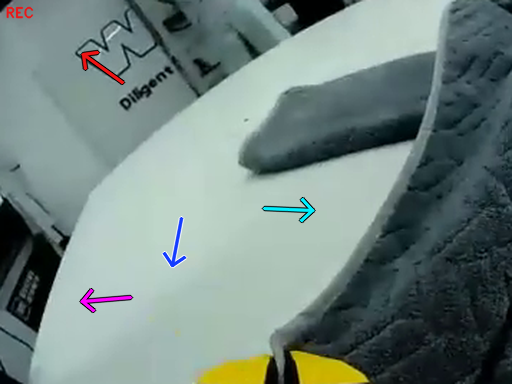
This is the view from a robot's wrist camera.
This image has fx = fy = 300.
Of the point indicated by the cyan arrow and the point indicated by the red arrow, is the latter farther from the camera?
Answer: yes
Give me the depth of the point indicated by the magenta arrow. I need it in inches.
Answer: about 13.5 inches
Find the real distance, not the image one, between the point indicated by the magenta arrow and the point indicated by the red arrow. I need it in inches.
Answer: about 98.1 inches
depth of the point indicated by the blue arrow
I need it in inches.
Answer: about 10.6 inches
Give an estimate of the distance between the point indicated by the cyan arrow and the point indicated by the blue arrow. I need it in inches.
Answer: about 5.5 inches
